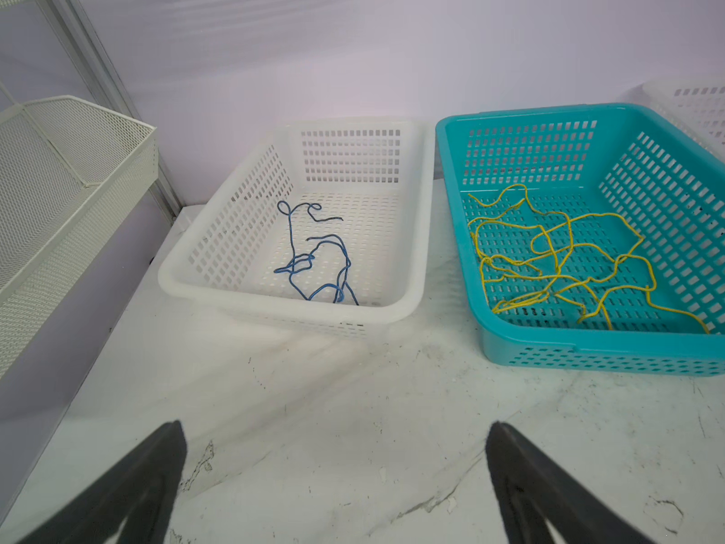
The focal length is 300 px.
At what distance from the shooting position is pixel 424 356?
33.1 centimetres

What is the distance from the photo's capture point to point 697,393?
0.297m

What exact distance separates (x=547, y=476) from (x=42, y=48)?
61.1 centimetres

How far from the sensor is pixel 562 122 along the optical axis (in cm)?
43.7

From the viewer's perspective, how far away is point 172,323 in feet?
1.257

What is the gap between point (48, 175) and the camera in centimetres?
31.7

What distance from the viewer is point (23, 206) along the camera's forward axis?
29.1 centimetres

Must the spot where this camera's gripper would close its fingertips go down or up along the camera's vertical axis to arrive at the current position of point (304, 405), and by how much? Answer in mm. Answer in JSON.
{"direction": "down", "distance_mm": 75}

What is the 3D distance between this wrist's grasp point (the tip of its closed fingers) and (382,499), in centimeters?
20.3

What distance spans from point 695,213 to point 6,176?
0.698 meters

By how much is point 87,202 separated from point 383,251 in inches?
12.50

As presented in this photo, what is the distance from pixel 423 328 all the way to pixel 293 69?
0.395m

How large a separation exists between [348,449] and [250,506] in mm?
92

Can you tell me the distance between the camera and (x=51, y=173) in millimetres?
321

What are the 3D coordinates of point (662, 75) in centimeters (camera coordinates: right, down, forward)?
(42.9, -26.4, 47.2)

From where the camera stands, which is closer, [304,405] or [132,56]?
[304,405]

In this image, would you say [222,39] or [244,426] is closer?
[244,426]

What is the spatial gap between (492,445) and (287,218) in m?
0.449

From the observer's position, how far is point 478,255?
0.401 m

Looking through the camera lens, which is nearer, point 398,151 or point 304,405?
point 304,405

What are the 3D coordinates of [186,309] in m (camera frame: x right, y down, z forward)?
(-0.239, 0.047, 0.396)

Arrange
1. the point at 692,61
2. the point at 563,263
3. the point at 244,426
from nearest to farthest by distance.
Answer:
the point at 244,426 < the point at 563,263 < the point at 692,61

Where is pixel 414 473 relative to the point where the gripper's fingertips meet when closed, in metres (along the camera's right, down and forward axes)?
(0.052, 0.109, 0.171)

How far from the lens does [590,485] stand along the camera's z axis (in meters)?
0.255

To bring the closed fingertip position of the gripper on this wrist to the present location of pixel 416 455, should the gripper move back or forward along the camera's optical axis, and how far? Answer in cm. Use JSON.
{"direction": "forward", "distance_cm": 17.9}

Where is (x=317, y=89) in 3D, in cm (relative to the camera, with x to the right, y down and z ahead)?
(-7.1, -26.6, 46.8)

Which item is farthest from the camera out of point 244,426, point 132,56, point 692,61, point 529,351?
point 692,61
